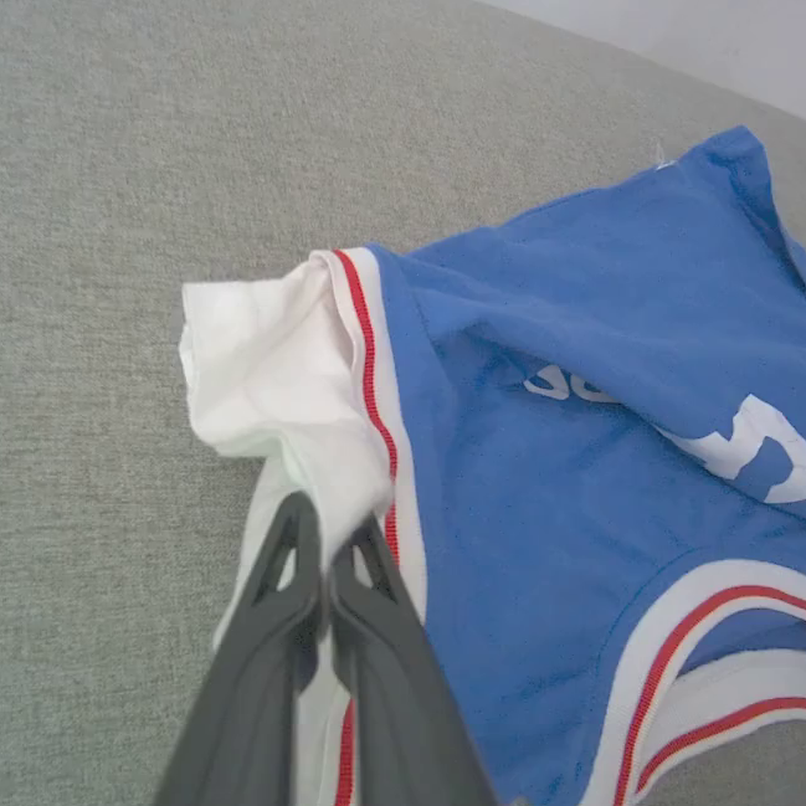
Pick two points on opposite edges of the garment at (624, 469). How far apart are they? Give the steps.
Actual size ≈ 21.8 cm
Opposite edges: (524, 213), (731, 739)
Size in the image = √((731 - 524)² + (739 - 213)²) = 565 px
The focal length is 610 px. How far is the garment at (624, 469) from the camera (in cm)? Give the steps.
Depth = focal length × actual size / size in the image = 610 × 21.8 / 565 = 23.5 cm
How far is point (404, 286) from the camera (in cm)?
18.8
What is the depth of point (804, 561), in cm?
23.9
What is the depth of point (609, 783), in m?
0.176
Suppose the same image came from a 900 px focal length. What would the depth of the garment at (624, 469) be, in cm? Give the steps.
Depth = focal length × actual size / size in the image = 900 × 21.8 / 565 = 34.7 cm
